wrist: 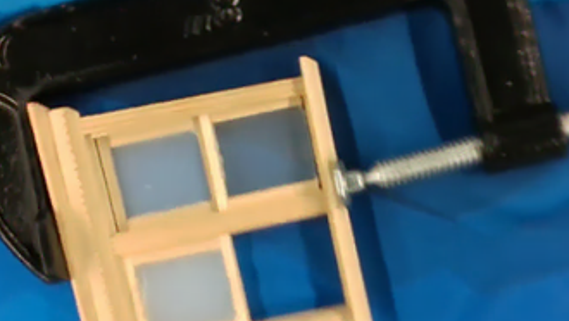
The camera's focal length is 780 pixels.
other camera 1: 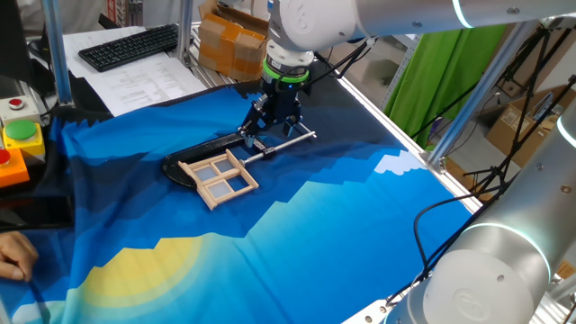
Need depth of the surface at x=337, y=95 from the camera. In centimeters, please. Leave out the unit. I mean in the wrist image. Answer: 41.1
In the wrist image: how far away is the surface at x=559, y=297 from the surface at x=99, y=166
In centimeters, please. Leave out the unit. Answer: 25.2
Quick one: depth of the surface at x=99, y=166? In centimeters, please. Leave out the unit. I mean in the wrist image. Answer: 41.3
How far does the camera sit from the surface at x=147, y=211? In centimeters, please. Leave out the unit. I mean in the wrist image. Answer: 41.8
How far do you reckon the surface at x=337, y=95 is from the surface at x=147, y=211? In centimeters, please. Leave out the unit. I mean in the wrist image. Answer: 11.9
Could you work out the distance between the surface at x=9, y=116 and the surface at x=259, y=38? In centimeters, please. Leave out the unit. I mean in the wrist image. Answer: 13.6
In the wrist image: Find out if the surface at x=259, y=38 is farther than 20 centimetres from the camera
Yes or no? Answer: Yes
